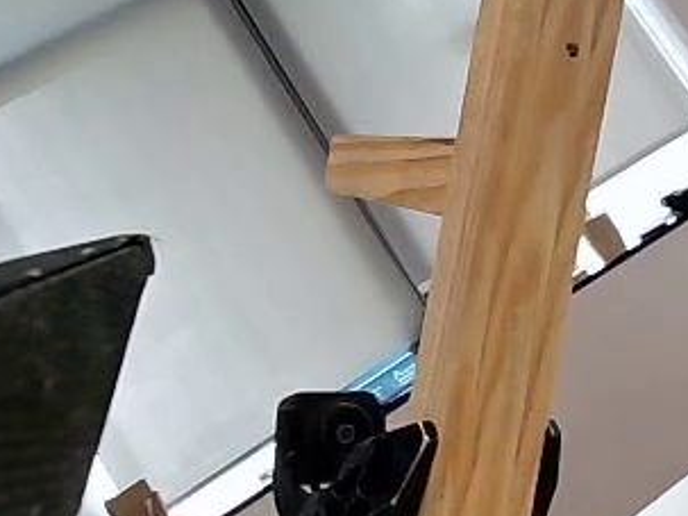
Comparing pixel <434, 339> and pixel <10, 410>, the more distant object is pixel <434, 339>.
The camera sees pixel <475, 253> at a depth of 16 centimeters.
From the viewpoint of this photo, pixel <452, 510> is 17 centimeters away.
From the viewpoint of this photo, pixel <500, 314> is 17 centimeters away.
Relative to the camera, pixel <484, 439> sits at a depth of 17 centimeters.
